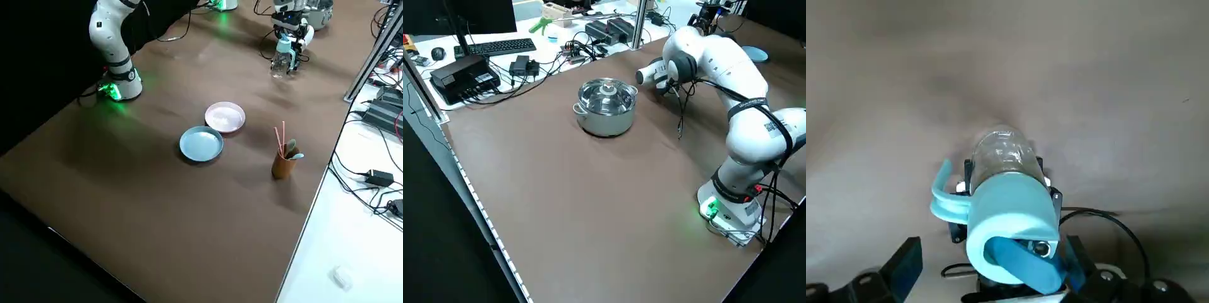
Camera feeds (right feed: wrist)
Estimate the camera's range to the jar at pixel <1002, 151>. Roughly is fine.
Answer: 228 millimeters.
Estimate the camera's range to the light-blue lid at pixel <1010, 221>. Roughly is fine.
Answer: 132 millimeters.
Estimate the camera's range to the surface at <916, 207>. Roughly is fine.
Answer: 367 millimeters.
Estimate the camera's range to the surface at <842, 149>. Roughly is fine.
Answer: 340 millimeters.
Estimate the camera's range to the surface at <896, 160>. Roughly is fine.
Answer: 345 millimeters.
Estimate the camera's range to the surface at <953, 83>. Roughly is fine.
Answer: 312 millimeters.
